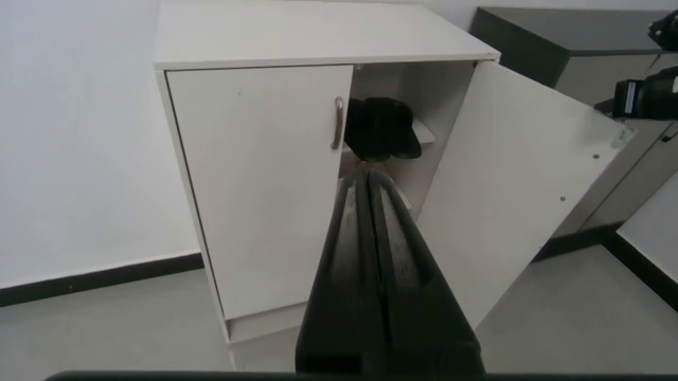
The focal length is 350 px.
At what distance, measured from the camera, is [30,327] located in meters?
0.959

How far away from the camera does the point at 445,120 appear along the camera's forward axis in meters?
0.754

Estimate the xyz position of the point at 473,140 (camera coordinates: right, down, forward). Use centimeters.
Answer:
(27.5, -11.0, 70.4)

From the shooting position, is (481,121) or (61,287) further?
(61,287)

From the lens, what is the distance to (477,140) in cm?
69.5

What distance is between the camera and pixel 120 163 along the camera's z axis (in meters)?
0.815

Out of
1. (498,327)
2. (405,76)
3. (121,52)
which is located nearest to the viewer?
(121,52)

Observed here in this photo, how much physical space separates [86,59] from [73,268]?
637mm

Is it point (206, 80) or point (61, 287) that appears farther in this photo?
point (61, 287)

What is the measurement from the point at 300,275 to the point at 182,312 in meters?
0.444

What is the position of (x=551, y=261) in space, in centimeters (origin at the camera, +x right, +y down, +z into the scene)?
(83.2, 26.4, 134.2)

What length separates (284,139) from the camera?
0.556 metres

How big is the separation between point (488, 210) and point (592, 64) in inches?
13.74

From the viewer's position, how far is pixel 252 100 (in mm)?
491

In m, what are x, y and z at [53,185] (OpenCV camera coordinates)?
(-0.661, -0.020, 0.804)

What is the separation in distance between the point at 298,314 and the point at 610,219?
119.7 centimetres

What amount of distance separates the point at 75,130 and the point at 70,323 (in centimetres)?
59.2

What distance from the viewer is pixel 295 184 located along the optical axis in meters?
0.632

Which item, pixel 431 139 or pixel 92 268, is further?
pixel 92 268

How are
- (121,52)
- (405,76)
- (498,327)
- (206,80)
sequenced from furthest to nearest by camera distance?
(498,327), (405,76), (121,52), (206,80)

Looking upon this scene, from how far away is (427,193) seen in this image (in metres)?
0.878

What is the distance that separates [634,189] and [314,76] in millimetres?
1243

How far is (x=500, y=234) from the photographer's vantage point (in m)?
0.712
